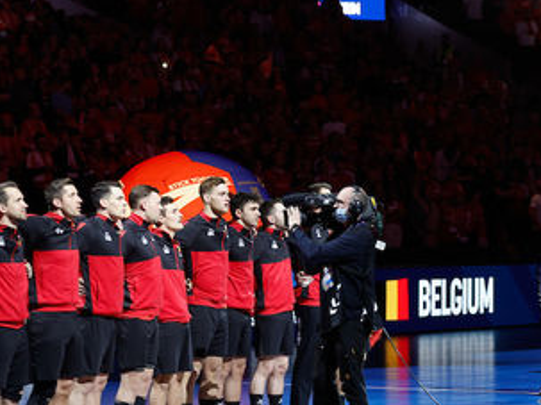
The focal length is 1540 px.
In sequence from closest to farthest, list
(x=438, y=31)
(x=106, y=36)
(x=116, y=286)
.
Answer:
1. (x=116, y=286)
2. (x=106, y=36)
3. (x=438, y=31)

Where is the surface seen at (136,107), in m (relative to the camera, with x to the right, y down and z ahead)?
(-2.25, -1.60, 26.18)

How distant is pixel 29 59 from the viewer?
2562 cm

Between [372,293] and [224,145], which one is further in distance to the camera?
[224,145]

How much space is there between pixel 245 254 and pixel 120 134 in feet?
37.4

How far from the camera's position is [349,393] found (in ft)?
41.1

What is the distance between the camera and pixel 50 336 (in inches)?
463

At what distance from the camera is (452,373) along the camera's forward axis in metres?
20.1

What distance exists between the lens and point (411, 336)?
86.0 feet

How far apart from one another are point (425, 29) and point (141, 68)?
11.1 m

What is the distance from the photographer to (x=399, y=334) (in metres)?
26.2

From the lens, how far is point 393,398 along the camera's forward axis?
17252mm

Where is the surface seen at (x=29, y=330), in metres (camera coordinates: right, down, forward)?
(-1.83, 0.98, 11.84)

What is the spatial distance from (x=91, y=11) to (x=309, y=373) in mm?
16053

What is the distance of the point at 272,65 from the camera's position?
29.5 meters

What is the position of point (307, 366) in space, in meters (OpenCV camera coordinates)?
(0.36, 1.58, 14.78)

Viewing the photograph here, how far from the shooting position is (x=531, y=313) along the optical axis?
95.7 ft

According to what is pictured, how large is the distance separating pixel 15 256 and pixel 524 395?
25.9ft

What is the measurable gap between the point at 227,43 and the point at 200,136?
3.36 metres

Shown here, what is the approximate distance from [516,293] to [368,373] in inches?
363

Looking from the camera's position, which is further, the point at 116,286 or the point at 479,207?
the point at 479,207

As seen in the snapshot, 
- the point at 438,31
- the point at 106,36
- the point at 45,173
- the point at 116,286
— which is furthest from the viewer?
the point at 438,31

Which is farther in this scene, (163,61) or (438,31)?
(438,31)
